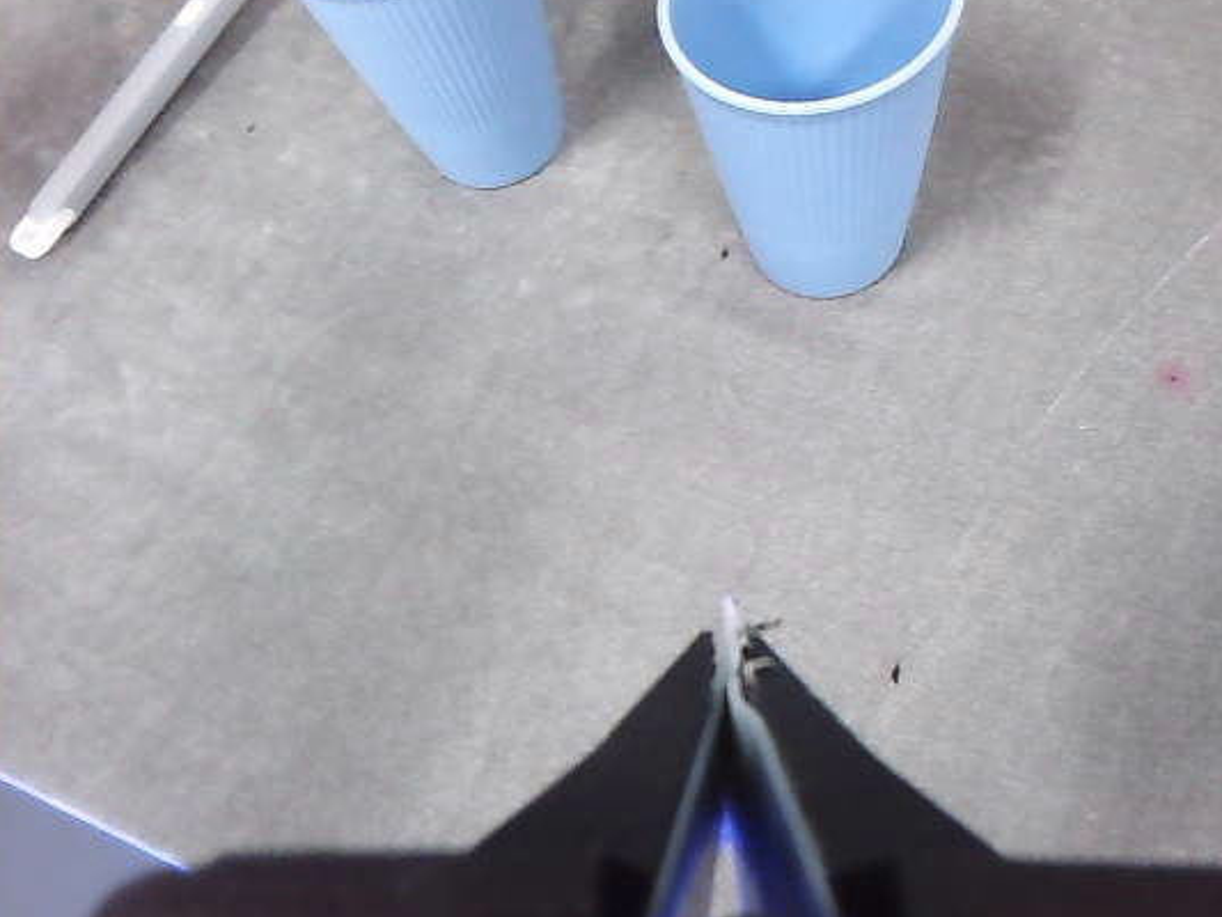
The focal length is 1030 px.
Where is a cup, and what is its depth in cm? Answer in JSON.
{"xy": [808, 26], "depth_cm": 32.3}
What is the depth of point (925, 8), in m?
0.307
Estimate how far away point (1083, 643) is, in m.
0.305
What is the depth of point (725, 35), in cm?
30.6
